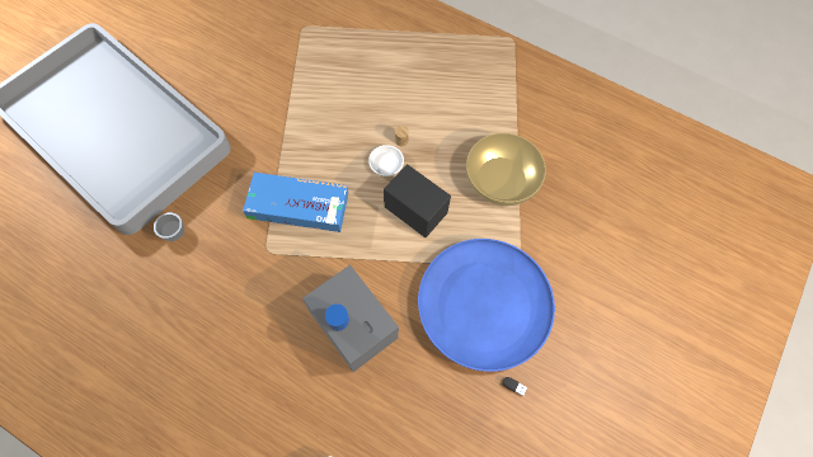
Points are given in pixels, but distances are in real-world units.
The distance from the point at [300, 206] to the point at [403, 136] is 19 cm.
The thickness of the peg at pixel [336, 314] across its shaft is 3 cm.
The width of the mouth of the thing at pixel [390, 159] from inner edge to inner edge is 5 cm.
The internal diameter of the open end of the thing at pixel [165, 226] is 3 cm.
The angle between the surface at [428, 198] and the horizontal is 0°.
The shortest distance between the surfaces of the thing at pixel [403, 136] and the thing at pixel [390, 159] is 1 cm.
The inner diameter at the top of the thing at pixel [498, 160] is 11 cm.
